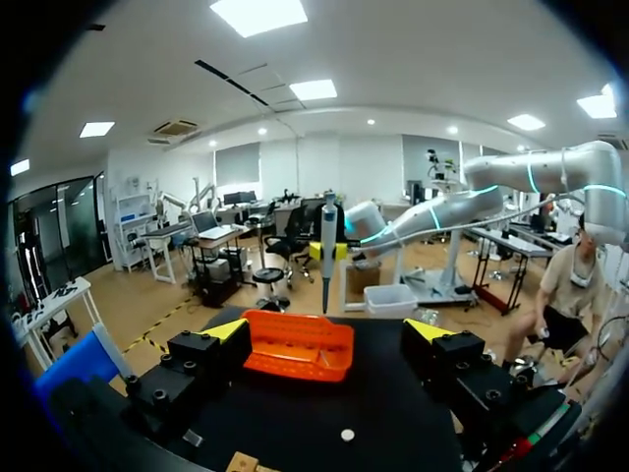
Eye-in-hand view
How far back from the lens is the spot at pixel (x=214, y=119)?
2.95 meters
What is the true 3D distance from the spot at pixel (x=153, y=169) to the spot at pixel (x=278, y=419)?
5.37 meters
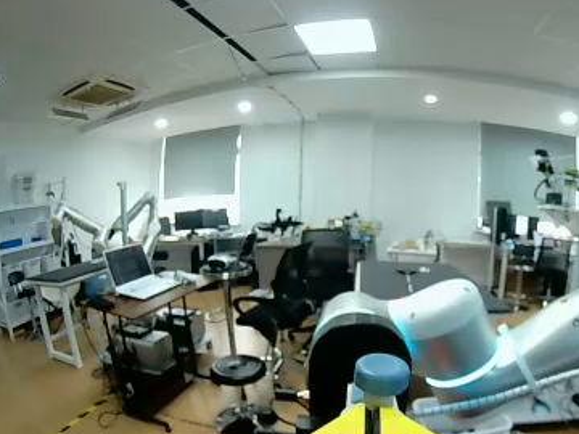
How far back from the lens is the spot at pixel (x=373, y=248)?
4.74 meters
What is the true 3D distance from the spot at pixel (x=362, y=100) to the spot at pixel (x=351, y=261)?
2.15 meters
